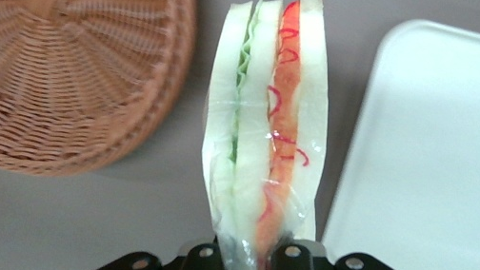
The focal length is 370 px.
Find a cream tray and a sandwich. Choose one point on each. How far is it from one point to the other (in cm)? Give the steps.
Cream tray: at (476, 175), depth ~ 33.8 cm
Sandwich: at (267, 138), depth ~ 13.9 cm
Gap across the image ~ 18.9 cm
Depth gap = 33.8 - 13.9 = 19.9 cm
Distance = sqrt(gap across the image**2 + depth gap**2) = sqrt(18.9**2 + 19.9**2) = 27.4 cm
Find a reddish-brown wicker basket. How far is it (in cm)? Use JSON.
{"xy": [67, 33], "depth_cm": 32.3}
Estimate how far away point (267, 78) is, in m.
0.153
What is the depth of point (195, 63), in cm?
33.5
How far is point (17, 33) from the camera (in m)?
0.328
